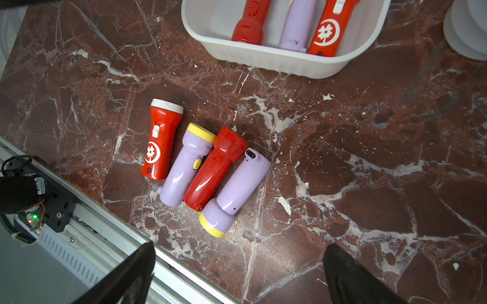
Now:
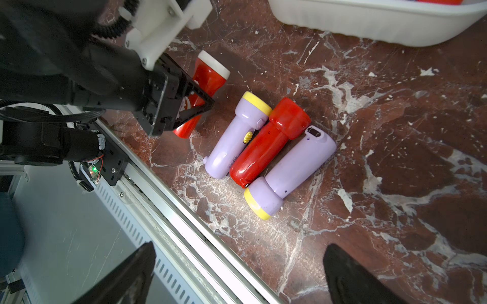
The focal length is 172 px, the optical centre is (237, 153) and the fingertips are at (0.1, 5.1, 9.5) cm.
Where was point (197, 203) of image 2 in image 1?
[158, 232]
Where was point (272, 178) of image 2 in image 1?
[222, 199]
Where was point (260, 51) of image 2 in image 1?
[201, 83]
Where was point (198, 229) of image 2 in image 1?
[161, 259]
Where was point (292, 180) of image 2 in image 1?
[239, 198]
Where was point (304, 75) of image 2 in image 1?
[240, 103]
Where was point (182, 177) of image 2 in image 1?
[139, 209]
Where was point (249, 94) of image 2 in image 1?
[192, 126]
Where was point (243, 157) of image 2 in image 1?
[195, 183]
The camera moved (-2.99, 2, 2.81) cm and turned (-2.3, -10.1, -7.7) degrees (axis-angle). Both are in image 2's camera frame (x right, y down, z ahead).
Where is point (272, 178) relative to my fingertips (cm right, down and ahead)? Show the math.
In image 1: (222, 199)
Lens distortion: small
Without the rotation = (222, 199) rotated by (2.3, 10.1, 7.7) degrees = (247, 191)
Disparity in x = 247 - 272 = -25 px
Pixels from centre = 247 - 237 = 10 px
Depth = (focal length · move right - pixels from centre · move ahead) / disparity = (172 · (-2.99) - 10 · 2.81) / (-25) = (-514.28 - 28.1) / (-25) = -542.38 / (-25) = 21.7 cm
Right of the camera ≈ 4.4 cm
Down from the camera ≈ 3.0 cm
Offset = (right, down, depth) - fingertips = (4.4, 3.0, 21.7) - (0.1, 5.1, 9.5) = (4.3, -2.1, 12.2) cm
Between the fingers? no
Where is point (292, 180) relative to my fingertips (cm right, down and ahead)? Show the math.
In image 1: (239, 198)
Lens distortion: small
Without the rotation = (239, 198) rotated by (2.3, 10.1, 7.7) degrees = (264, 193)
Disparity in x = 264 - 292 = -28 px
Pixels from centre = 264 - 237 = 27 px
Depth = (focal length · move right - pixels from centre · move ahead) / disparity = (172 · (-2.99) - 27 · 2.81) / (-28) = (-514.28 - 75.87) / (-28) = -590.15 / (-28) = 21.1 cm
Right of the camera ≈ 6.8 cm
Down from the camera ≈ 3.1 cm
Offset = (right, down, depth) - fingertips = (6.8, 3.1, 21.1) - (0.1, 5.1, 9.5) = (6.7, -2.0, 11.6) cm
Between the fingers? no
